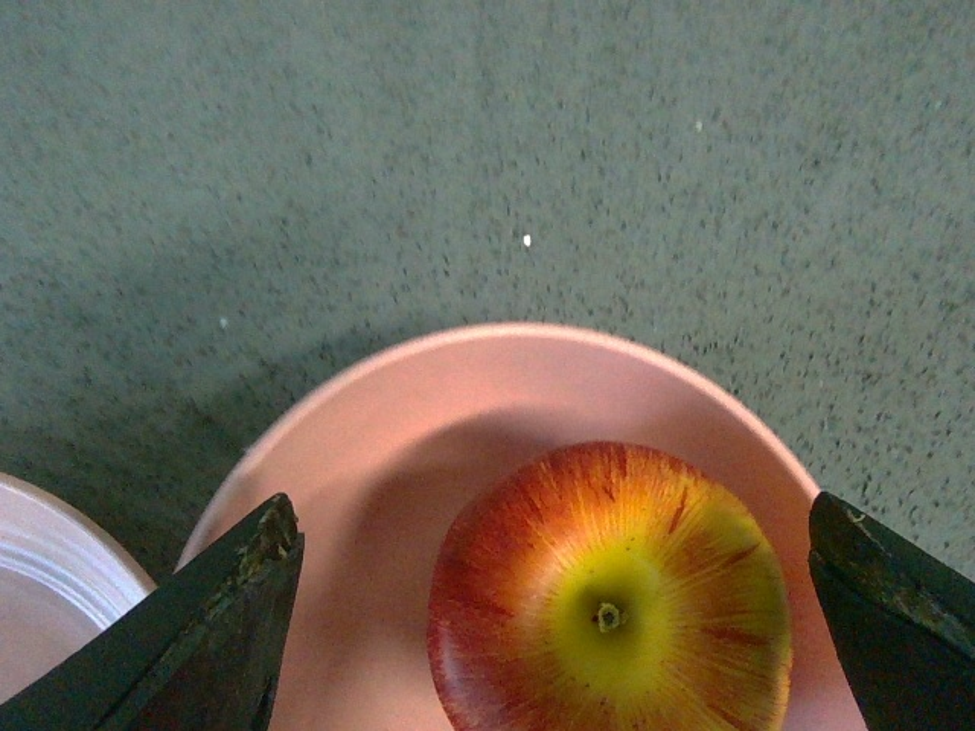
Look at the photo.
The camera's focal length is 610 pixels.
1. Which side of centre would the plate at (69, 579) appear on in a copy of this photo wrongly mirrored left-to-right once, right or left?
Right
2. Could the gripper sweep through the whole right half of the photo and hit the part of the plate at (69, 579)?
No
